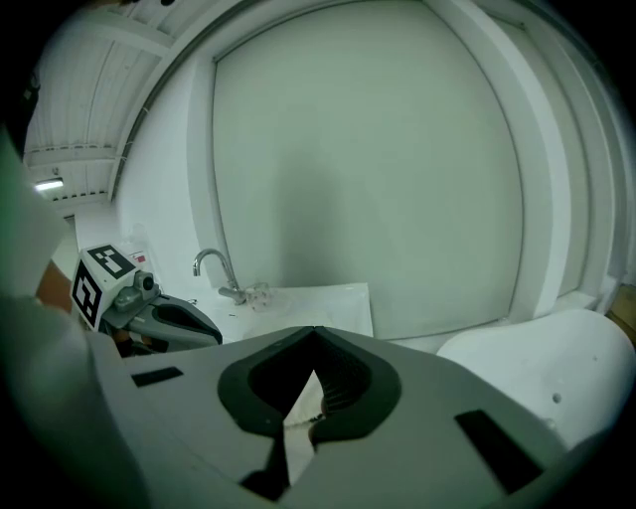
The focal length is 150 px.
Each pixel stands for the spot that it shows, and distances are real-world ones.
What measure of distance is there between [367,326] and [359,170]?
0.543 metres

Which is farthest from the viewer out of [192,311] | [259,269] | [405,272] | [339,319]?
[259,269]

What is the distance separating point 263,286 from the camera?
0.555 m

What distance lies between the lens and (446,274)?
53.4 cm

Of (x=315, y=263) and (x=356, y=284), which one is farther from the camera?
(x=315, y=263)

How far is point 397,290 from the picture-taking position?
60.8 cm

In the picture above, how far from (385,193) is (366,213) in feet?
0.352

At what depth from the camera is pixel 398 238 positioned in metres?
0.556

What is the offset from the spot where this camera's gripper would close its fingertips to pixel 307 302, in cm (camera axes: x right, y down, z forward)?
(-3.0, 12.3, 40.5)

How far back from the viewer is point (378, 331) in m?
0.680

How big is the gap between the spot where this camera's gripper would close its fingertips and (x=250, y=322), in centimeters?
51.0

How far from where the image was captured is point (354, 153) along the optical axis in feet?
1.710

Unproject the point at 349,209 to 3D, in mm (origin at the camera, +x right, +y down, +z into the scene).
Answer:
(124, -174, 580)

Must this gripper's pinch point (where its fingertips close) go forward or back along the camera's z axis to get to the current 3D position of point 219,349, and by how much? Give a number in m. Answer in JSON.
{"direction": "back", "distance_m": 0.049}

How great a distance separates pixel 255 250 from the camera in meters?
0.745

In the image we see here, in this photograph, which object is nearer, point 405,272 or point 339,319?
point 339,319

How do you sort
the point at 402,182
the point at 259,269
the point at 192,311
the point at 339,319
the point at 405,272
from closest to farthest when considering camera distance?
the point at 192,311
the point at 339,319
the point at 402,182
the point at 405,272
the point at 259,269

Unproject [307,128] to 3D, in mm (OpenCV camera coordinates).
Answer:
(-46, -536, 540)

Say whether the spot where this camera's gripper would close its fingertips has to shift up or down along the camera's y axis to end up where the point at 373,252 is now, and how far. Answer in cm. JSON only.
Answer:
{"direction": "up", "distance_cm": 5.6}

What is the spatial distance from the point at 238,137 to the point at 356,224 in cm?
76.7

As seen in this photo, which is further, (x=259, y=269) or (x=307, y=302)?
(x=259, y=269)

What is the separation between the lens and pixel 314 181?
23.18 inches

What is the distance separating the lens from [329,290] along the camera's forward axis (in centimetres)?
52.9

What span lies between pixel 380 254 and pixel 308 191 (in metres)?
0.396

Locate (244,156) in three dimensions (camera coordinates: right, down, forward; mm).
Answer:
(-374, -492, 647)

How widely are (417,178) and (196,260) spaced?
0.847m

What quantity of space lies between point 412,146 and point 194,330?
2.564ft
